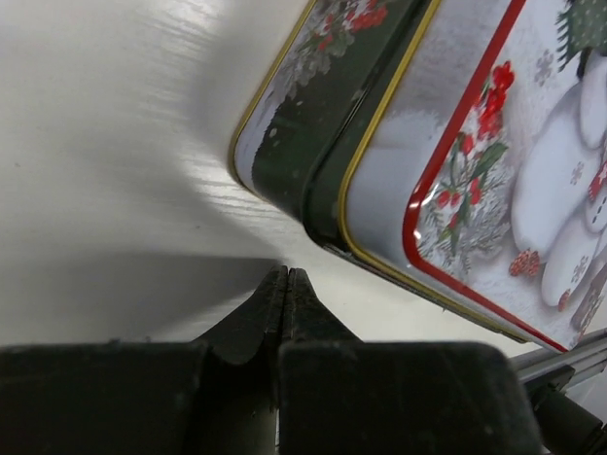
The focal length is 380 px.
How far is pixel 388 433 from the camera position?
0.093 feet

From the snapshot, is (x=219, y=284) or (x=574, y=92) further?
(x=219, y=284)

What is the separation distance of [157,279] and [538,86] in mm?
115

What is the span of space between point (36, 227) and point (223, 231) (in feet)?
0.17

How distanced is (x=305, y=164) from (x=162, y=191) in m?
0.05

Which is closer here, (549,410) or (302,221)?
(302,221)

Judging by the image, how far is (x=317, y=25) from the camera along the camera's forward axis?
0.11 meters

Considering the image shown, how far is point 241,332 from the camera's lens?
82mm

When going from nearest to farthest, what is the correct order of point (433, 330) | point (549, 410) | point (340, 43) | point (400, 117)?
point (400, 117) < point (340, 43) < point (433, 330) < point (549, 410)

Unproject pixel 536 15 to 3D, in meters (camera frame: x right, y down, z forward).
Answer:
(0.044, -0.040, 0.072)

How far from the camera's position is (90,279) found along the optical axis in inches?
4.31

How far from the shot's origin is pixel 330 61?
0.325ft

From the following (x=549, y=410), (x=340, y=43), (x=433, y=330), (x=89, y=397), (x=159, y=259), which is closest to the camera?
(x=89, y=397)

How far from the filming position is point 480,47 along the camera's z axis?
0.231 ft

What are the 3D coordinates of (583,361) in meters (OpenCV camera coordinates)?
(0.410, 0.196, 0.549)

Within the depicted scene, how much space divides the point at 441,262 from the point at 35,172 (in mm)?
98

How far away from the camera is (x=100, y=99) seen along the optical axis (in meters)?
0.09

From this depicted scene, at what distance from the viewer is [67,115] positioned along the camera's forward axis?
9.1 centimetres

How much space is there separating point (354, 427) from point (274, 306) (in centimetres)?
7.2

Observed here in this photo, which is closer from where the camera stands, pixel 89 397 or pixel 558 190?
pixel 89 397

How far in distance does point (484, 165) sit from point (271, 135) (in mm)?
56

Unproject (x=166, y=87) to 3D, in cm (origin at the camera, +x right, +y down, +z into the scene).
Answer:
(-3.6, -3.7, 10.1)

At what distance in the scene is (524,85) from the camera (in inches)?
3.03
